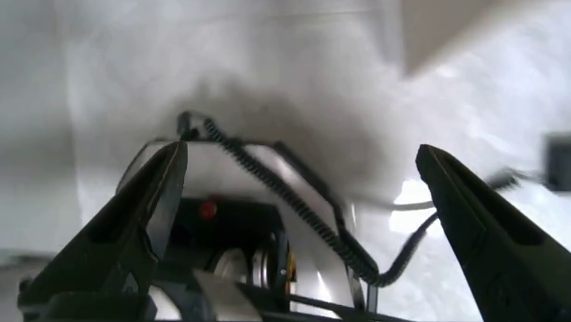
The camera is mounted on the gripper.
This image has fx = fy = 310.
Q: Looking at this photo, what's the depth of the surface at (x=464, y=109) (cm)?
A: 63 cm
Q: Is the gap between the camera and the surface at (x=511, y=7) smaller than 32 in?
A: yes
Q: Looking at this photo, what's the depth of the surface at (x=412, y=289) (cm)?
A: 72 cm
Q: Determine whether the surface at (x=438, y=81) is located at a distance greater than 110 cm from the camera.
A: no
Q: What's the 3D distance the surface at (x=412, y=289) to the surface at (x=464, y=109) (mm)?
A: 425 mm
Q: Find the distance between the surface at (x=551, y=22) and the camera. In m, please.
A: 0.57 m
